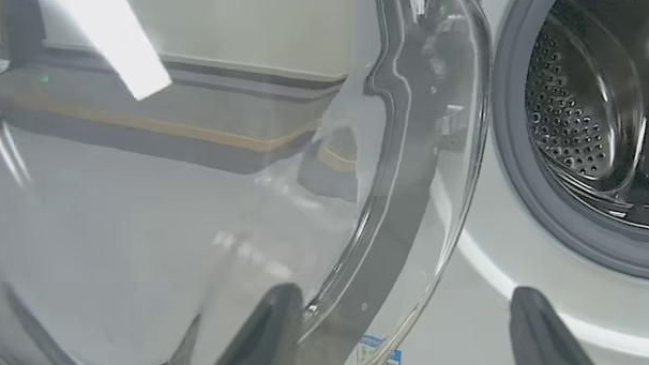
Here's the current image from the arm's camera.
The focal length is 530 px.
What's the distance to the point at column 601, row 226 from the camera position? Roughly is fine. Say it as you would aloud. Five hundred one millimetres.
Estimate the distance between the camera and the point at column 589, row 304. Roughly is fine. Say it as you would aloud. Five hundred three millimetres.
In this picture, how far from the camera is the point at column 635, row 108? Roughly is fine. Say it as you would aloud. Four hundred eighty-seven millimetres.
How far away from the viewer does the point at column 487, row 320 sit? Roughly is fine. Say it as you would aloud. Five hundred fifty millimetres.
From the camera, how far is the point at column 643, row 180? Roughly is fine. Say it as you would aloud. Four hundred ninety-six millimetres.
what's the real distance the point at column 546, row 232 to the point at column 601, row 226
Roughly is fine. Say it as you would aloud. Sixty-two millimetres.
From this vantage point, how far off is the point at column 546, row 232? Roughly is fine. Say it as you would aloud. Four hundred ninety-nine millimetres.
